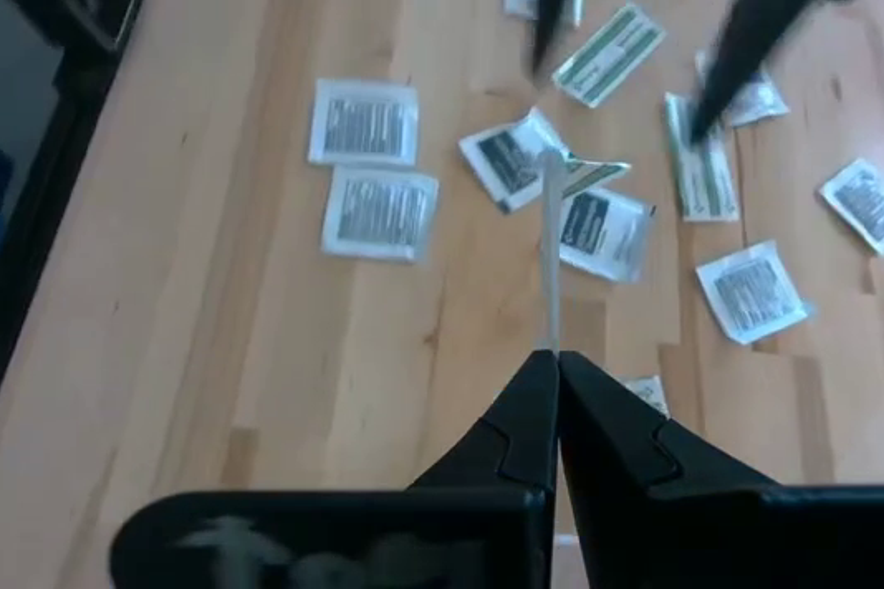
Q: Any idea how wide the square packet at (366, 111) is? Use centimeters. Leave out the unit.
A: 5.7
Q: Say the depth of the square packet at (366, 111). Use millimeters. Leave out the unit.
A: 303
